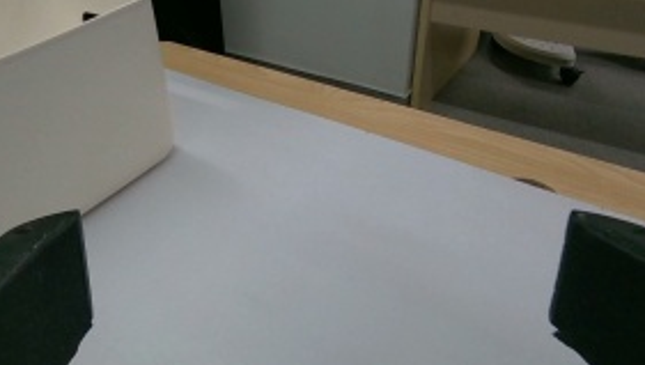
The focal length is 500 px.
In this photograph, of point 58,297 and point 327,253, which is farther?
point 327,253

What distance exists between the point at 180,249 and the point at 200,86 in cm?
26.1

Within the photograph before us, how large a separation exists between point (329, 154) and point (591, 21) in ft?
3.72

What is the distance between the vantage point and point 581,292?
8.9 centimetres

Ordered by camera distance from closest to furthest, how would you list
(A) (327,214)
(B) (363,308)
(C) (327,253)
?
(B) (363,308) < (C) (327,253) < (A) (327,214)

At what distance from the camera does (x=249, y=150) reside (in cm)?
46.0

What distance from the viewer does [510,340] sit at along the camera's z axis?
0.984 feet

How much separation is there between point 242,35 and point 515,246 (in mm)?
1585

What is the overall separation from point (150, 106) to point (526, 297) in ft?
1.02

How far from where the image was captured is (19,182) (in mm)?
319

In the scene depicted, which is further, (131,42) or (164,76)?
(164,76)

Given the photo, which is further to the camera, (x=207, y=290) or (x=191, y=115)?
(x=191, y=115)

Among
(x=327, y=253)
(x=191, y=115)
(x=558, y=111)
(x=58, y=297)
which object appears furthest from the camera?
(x=558, y=111)

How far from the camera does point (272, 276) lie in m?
0.34

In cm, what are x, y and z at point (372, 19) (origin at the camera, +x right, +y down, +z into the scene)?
(14.8, -49.3, 154.6)

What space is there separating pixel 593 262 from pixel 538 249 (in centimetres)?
29.3

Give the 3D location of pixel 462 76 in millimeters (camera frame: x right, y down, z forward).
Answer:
(510, -388, 1907)

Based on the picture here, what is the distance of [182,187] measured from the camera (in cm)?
41.7

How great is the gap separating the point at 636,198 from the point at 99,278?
0.41 meters

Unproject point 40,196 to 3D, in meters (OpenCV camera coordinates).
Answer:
(-0.201, 0.010, 0.337)

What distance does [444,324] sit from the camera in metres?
0.31

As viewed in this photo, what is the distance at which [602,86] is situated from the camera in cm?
183.4

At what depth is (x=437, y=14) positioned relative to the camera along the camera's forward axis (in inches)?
58.41
